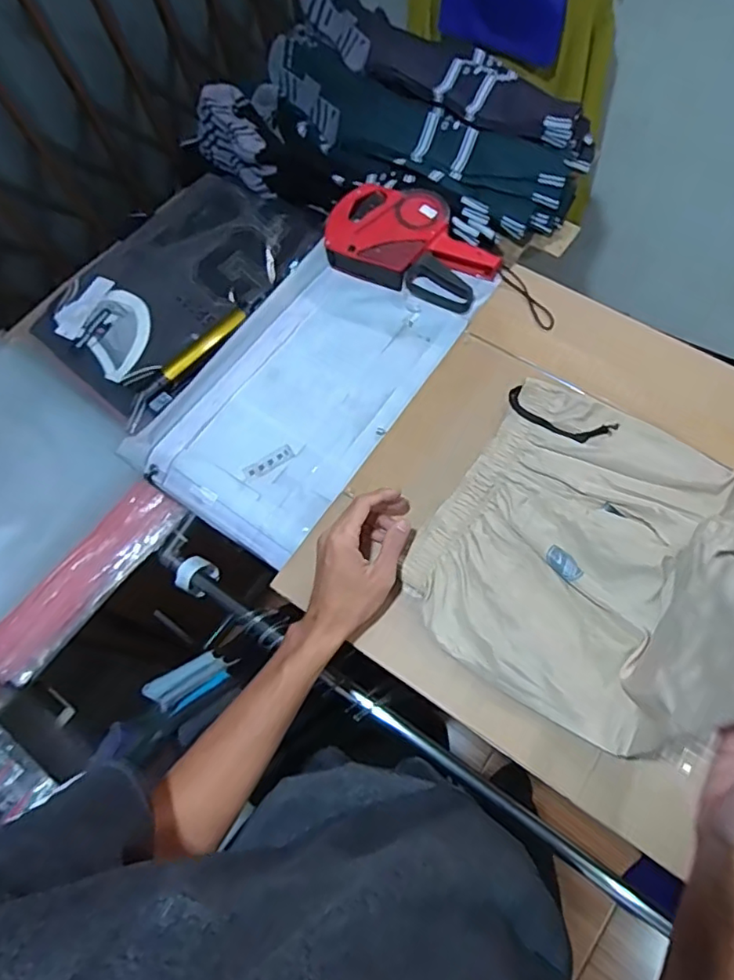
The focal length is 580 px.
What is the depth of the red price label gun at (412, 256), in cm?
76.3
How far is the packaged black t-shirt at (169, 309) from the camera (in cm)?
84.2
